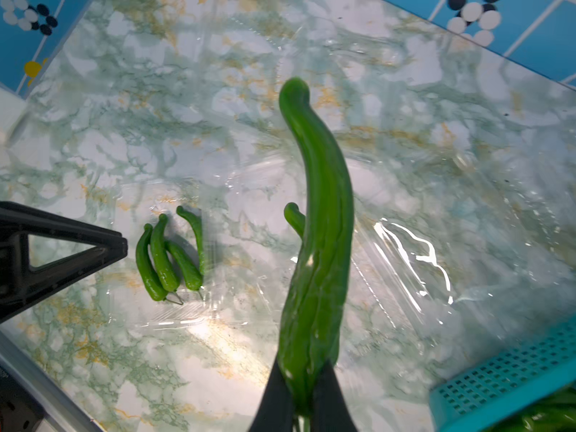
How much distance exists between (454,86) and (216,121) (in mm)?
345

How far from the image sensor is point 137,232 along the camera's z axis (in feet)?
1.155

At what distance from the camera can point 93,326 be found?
345 millimetres

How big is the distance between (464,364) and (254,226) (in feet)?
1.003

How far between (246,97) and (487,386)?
0.427 metres

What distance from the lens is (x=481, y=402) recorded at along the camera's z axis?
8.45 inches

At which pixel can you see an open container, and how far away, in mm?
(177, 321), 332 mm

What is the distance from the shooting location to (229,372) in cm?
31.7

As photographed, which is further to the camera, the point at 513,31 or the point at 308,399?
the point at 513,31

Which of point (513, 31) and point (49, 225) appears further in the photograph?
point (513, 31)

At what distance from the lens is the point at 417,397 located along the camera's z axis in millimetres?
293

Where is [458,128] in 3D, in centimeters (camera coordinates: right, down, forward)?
(23.4, -11.2, 32.8)

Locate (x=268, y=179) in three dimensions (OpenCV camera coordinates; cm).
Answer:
(-2.6, -4.8, 34.3)

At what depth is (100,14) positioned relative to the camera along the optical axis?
0.408 meters

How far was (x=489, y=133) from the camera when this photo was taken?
32.3cm

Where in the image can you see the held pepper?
[319,223]

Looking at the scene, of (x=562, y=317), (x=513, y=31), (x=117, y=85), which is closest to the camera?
(x=562, y=317)

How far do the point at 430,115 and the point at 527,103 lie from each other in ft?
0.428

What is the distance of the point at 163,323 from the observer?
1.093 feet
